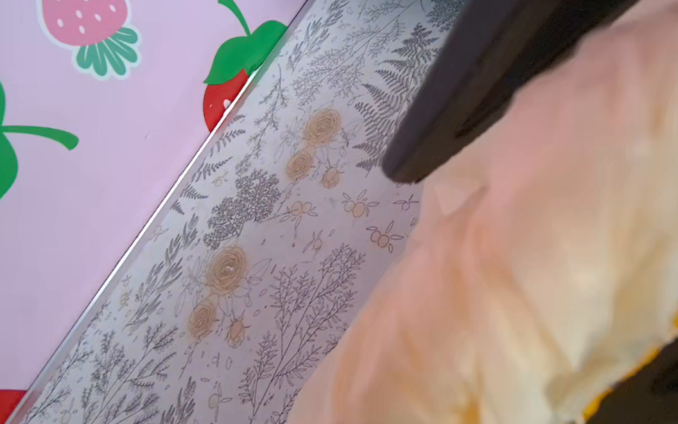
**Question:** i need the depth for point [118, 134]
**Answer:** 45.4cm

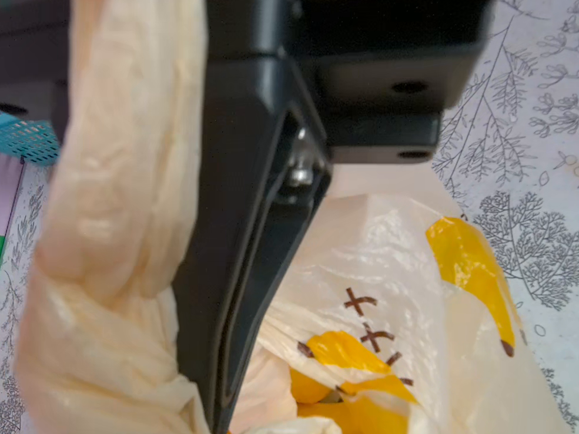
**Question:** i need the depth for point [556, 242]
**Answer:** 27.0cm

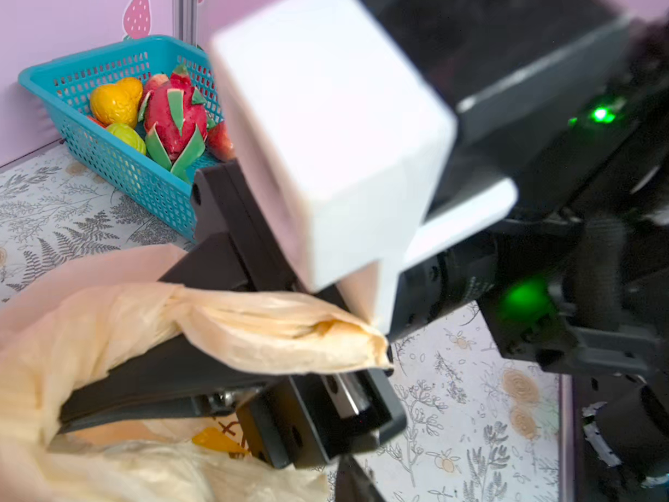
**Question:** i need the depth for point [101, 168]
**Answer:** 43.1cm

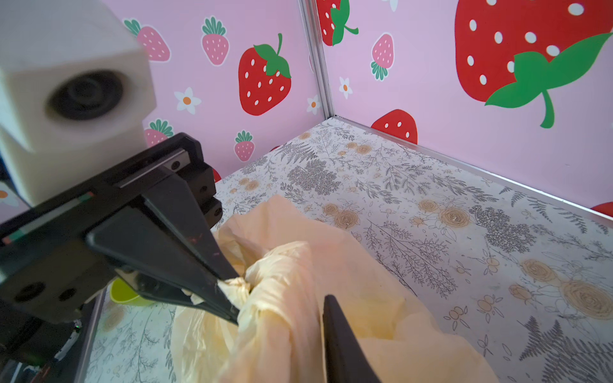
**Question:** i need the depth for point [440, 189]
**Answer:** 39.3cm

